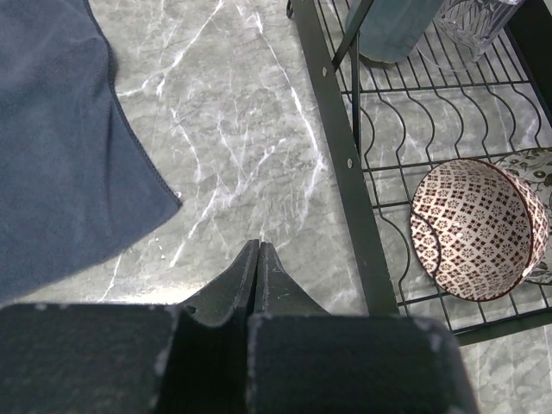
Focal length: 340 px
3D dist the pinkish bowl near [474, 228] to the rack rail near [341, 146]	5.8 inches
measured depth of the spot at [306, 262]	12.4 inches
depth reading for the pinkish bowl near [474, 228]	12.3 inches
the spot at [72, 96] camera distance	12.5 inches
